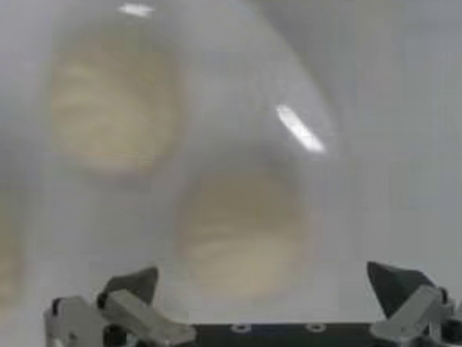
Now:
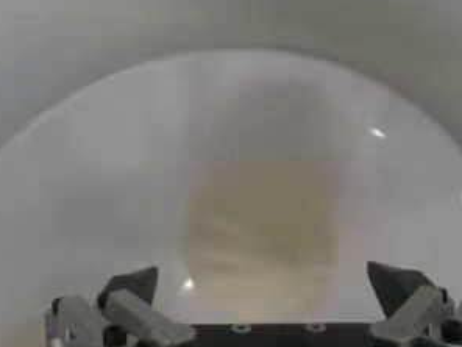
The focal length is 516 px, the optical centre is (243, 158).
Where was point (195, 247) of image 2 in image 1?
[55, 115]
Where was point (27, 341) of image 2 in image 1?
out of view
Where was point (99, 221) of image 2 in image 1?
out of view
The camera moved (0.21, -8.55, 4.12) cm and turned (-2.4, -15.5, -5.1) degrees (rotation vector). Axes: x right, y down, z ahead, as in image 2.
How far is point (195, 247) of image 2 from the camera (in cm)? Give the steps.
Match in image 1: (55, 115)
Lens distortion: small
With the camera's turn undone = (55, 115) rotated by (2.4, 15.5, 5.1) degrees = (207, 86)
Disparity in y = 86 - 247 = -161 px
Pixels from centre = 86 - 158 = -72 px
Depth = (focal length * move down - pixels from centre * move ahead) / disparity = (516 * (-8.55) - (-72) * 4.12) / (-161) = (-4411.8 - (-296.64)) / (-161) = -4115.16 / (-161) = 25.6 cm
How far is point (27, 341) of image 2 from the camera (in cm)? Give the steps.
Match in image 1: out of view, so can't triangulate
Depth: about 23.8 cm
